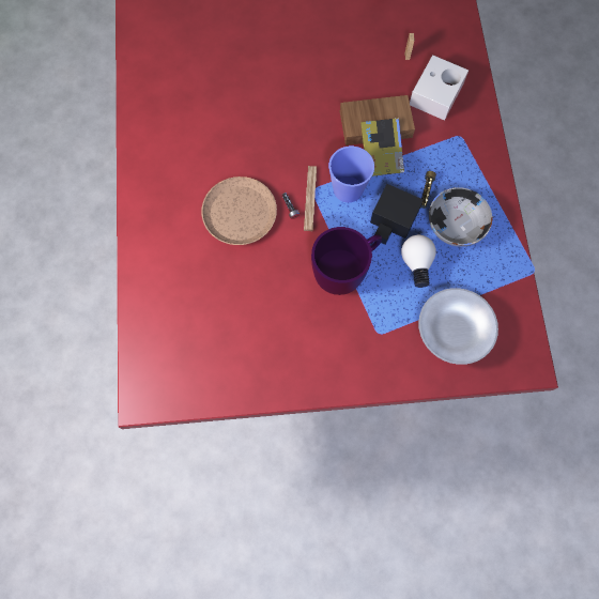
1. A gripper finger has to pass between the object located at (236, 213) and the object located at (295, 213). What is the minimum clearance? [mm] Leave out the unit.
15
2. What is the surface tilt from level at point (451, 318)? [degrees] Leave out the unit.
0
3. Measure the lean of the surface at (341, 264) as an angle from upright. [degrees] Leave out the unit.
90
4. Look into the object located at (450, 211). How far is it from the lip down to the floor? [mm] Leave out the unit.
33
